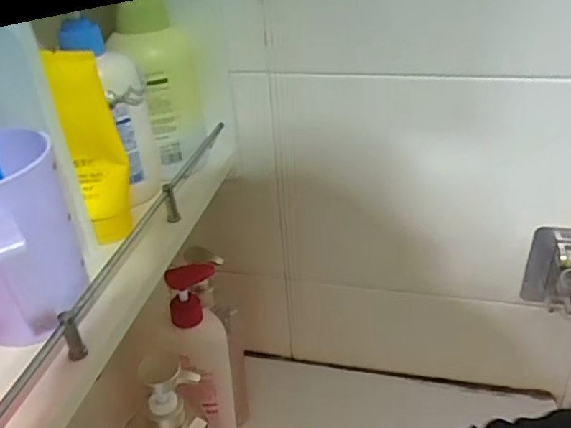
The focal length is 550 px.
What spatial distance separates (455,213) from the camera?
1.948 feet

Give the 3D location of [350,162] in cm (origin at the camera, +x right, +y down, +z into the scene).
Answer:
(6.6, -5.3, 56.0)

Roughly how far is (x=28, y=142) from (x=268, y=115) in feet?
0.925

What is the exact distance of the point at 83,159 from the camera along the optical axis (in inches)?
16.20

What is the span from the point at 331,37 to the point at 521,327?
40.6 centimetres

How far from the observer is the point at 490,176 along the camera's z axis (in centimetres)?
55.8

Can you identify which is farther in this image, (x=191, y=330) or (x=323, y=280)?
(x=323, y=280)

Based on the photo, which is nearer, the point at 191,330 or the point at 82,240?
the point at 82,240

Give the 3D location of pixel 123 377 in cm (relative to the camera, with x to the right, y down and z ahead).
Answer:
(-16.5, 16.7, 55.9)

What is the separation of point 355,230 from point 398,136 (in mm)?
145

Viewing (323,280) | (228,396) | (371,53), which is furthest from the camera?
(323,280)

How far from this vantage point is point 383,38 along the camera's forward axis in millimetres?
405

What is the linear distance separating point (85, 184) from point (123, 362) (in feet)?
0.712

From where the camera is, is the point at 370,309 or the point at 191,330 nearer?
the point at 191,330

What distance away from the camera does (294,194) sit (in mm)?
614

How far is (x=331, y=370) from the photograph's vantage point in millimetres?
721

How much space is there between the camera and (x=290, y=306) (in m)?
0.692

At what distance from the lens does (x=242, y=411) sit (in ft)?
2.294

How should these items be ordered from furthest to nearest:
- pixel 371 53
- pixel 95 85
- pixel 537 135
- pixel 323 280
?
pixel 323 280 > pixel 537 135 > pixel 371 53 > pixel 95 85

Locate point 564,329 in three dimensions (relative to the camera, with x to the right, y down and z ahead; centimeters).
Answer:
(30.5, 12.7, 59.9)

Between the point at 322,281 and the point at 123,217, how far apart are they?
0.290m

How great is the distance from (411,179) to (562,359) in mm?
278

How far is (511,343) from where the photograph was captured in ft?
2.079
